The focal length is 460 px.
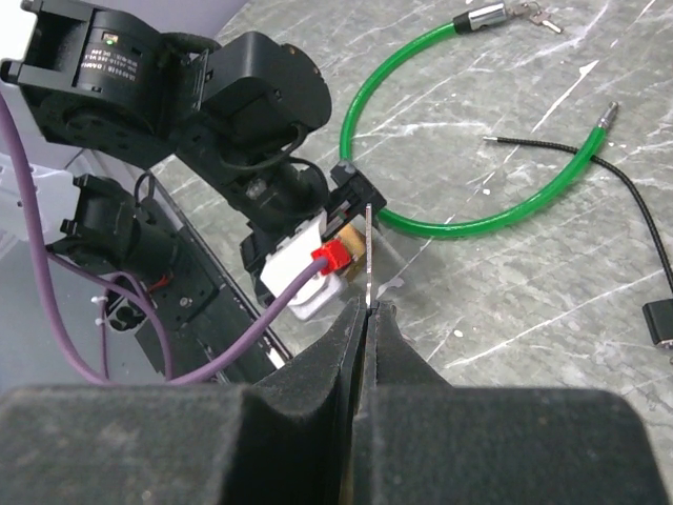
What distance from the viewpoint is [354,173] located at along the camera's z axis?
1.285 feet

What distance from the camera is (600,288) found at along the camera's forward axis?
364mm

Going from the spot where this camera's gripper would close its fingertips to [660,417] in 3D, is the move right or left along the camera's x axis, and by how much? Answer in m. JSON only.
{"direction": "right", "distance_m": 0.233}

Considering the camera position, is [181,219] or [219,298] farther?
[181,219]

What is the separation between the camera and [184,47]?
31.1cm

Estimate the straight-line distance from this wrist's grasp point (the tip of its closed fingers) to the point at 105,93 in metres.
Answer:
0.21

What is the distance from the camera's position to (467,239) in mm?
432

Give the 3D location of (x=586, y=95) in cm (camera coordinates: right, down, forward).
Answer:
(24.7, -15.6, 42.5)

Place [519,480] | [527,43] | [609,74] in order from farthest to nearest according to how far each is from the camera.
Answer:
[527,43] > [609,74] > [519,480]

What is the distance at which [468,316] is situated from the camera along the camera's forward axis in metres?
0.41

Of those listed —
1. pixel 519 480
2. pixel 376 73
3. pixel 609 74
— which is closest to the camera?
pixel 519 480

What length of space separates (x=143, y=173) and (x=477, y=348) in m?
0.53

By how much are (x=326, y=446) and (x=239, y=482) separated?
0.02 meters

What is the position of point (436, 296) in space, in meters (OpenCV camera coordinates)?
(0.096, 0.041, 0.427)

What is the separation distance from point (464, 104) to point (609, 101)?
0.473 ft

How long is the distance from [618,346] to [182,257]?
0.48 m

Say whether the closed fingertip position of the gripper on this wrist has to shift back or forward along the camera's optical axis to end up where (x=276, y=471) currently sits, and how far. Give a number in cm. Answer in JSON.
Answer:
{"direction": "back", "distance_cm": 10.6}

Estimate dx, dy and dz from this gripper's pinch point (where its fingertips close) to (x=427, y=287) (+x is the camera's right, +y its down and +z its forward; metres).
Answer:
(0.077, 0.016, 0.285)

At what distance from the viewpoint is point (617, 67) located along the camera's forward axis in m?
0.42

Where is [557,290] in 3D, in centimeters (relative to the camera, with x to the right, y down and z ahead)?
(19.3, 3.4, 37.9)

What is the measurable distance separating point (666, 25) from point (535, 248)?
263mm

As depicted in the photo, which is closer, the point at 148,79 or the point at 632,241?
the point at 148,79

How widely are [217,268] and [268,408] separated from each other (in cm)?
53.5

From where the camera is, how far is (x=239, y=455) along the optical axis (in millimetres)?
34

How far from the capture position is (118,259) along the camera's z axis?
0.50 meters

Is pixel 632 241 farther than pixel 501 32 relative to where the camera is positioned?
No

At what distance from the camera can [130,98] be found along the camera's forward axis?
276 mm
